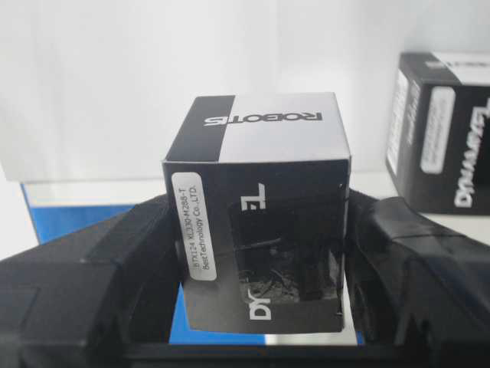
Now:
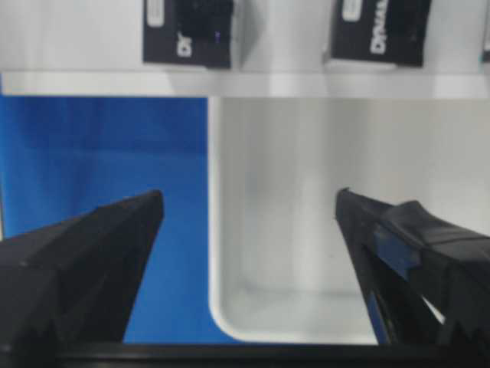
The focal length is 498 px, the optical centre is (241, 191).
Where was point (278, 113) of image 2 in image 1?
hidden
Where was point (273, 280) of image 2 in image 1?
hidden
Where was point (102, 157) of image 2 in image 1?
hidden
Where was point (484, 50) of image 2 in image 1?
out of view
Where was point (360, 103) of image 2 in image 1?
hidden
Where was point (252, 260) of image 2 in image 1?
hidden
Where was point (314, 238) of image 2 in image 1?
hidden
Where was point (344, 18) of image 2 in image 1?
[424, 169]
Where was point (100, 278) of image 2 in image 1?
on the gripper
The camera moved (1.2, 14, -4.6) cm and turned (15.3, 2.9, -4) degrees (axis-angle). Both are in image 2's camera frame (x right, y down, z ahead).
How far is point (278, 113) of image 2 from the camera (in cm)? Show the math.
Match in image 1: hidden, so can't triangulate
Estimated depth ≈ 39.6 cm
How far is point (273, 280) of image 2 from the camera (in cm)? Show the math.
Match in image 1: hidden, so can't triangulate
Estimated depth ≈ 42.5 cm
